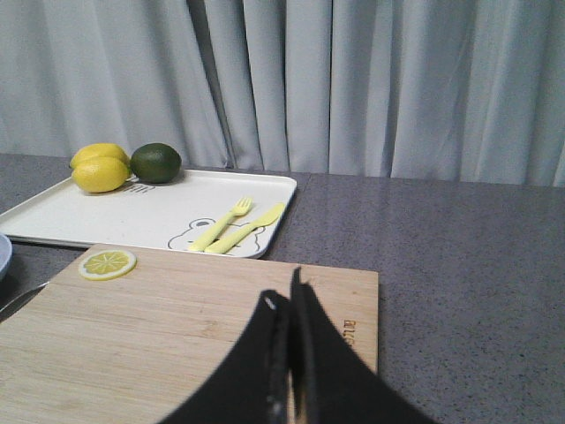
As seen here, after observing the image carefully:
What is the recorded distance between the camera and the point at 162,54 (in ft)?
2.482

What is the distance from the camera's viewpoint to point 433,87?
68.5 cm

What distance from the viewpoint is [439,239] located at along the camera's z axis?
0.552m

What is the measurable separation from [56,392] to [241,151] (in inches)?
21.29

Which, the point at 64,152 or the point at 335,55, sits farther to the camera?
the point at 64,152

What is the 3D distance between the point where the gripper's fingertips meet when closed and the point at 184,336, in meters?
0.276

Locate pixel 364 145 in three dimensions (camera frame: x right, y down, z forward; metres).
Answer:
(0.147, -0.098, 0.755)

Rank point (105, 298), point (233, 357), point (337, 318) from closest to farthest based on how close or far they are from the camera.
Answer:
point (233, 357), point (337, 318), point (105, 298)

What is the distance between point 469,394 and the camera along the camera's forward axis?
1.083 feet

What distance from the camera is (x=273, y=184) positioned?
71.9 cm

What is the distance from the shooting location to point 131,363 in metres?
0.342

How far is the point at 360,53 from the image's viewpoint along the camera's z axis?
67.9cm

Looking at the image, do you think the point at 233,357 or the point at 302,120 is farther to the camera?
the point at 302,120

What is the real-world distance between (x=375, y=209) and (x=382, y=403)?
58.5 centimetres

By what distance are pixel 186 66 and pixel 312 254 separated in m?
0.421

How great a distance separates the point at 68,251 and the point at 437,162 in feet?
1.885

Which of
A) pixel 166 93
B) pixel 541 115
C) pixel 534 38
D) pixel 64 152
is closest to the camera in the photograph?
pixel 534 38

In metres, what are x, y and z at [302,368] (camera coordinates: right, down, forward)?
(0.004, 0.031, 0.081)

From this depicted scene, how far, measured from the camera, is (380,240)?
1.804 feet

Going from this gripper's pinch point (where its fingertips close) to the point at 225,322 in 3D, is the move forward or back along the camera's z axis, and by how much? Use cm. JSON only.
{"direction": "forward", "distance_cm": 26.6}

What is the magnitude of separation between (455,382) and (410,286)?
0.419ft

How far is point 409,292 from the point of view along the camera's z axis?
0.449 metres

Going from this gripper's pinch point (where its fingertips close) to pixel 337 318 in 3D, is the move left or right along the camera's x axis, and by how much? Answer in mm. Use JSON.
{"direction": "right", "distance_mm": 48}

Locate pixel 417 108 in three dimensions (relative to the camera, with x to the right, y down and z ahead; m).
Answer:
(0.218, -0.149, 0.693)

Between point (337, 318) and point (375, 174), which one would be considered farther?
point (375, 174)

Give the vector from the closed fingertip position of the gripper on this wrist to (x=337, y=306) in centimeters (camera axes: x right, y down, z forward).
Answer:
(5.0, 6.5, 28.4)

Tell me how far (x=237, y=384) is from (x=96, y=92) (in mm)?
852
